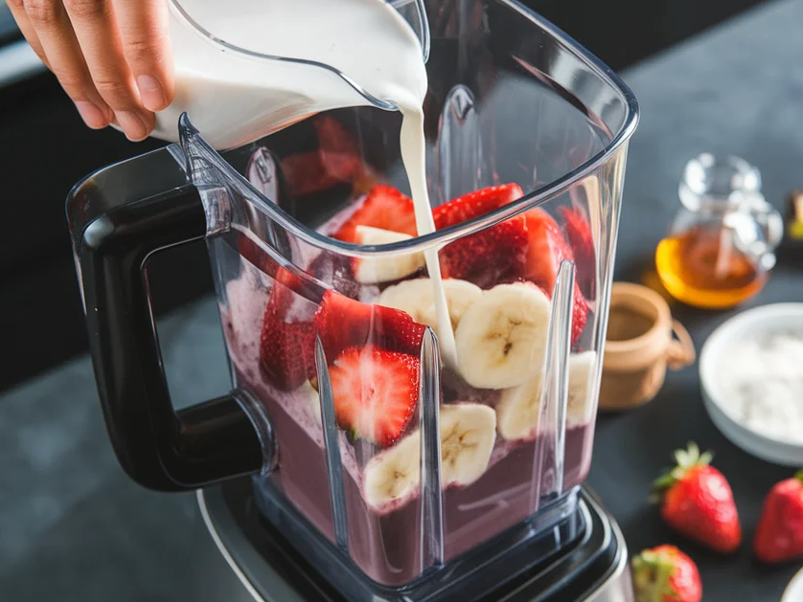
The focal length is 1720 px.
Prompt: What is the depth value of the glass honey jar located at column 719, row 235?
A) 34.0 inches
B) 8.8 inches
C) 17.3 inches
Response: A)

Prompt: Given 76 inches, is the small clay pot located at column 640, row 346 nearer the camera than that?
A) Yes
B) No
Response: A)

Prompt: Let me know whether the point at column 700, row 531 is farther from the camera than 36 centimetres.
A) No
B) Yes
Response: B)

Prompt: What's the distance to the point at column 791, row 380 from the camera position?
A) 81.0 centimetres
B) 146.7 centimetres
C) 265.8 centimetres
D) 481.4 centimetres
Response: A)

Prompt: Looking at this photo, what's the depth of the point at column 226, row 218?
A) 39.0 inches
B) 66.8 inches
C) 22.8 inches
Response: C)

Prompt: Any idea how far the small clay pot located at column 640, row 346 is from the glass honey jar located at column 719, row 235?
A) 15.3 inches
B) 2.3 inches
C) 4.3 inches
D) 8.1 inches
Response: C)

